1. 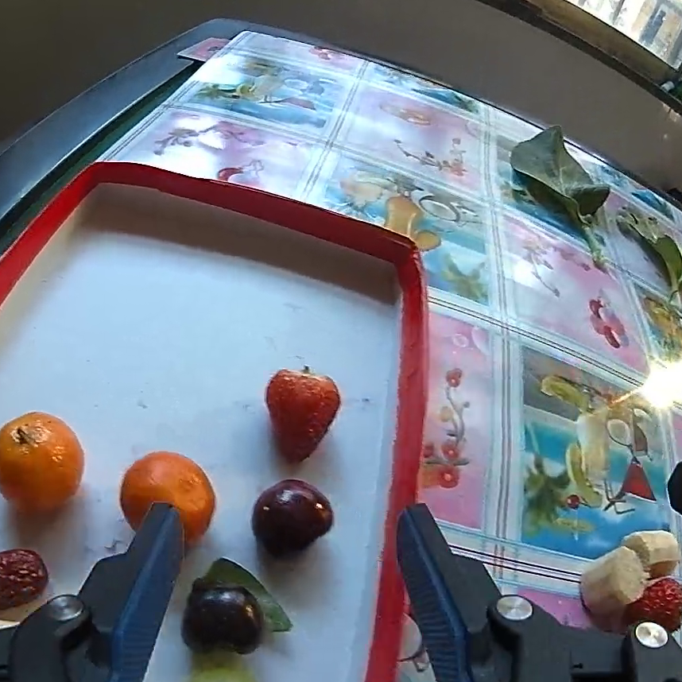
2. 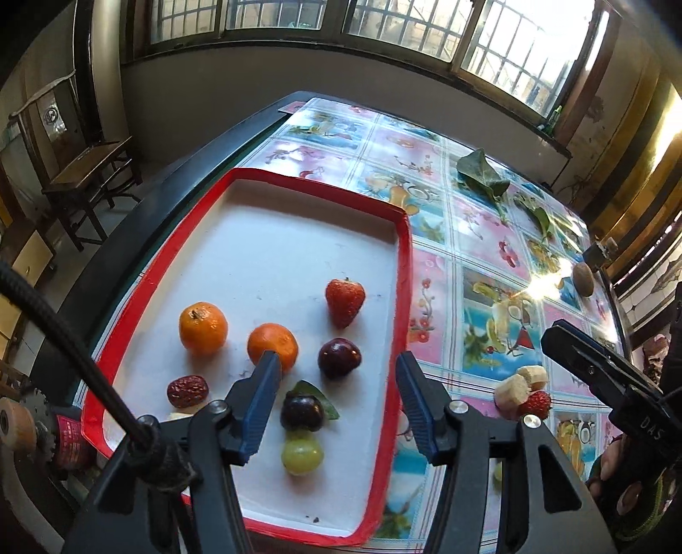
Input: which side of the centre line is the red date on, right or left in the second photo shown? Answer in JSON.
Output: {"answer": "left"}
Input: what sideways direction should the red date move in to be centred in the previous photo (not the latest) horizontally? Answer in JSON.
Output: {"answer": "right"}
